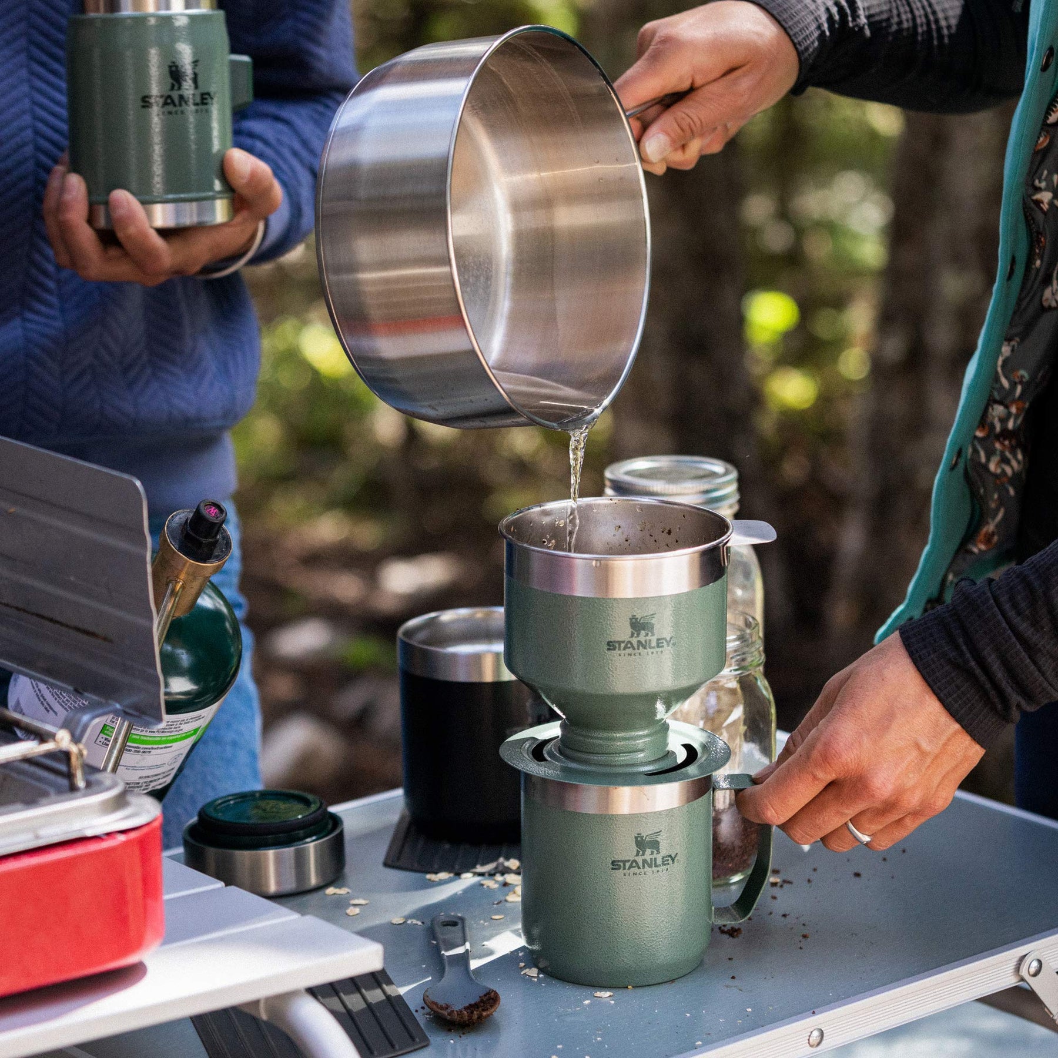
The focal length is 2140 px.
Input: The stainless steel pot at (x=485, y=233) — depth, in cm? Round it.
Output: ~101 centimeters
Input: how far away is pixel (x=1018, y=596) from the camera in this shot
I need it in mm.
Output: ~887 millimeters
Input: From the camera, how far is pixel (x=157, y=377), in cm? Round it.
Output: ~113 centimeters
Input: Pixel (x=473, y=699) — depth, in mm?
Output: ~1027 millimeters
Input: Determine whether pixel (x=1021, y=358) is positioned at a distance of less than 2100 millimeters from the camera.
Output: Yep
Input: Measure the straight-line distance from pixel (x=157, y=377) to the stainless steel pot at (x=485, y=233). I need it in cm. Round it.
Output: ~23 centimeters
